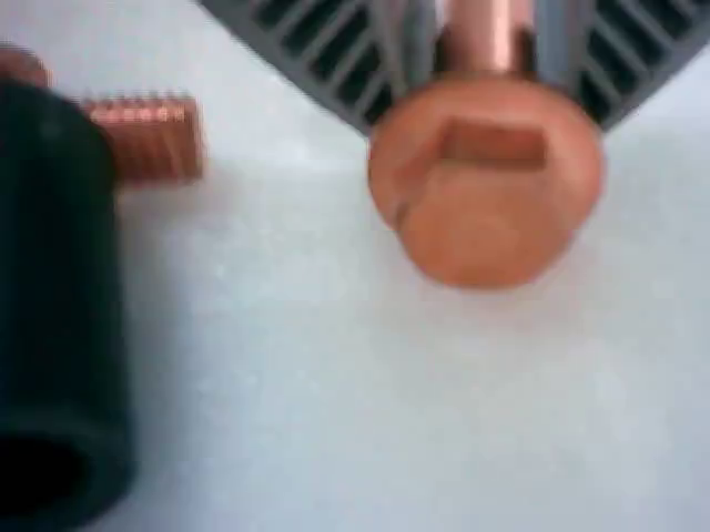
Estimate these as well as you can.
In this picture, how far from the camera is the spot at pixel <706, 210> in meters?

About 0.112 metres.

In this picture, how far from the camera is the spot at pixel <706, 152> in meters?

About 0.104 metres.

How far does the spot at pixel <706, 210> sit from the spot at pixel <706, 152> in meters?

About 0.015 metres.

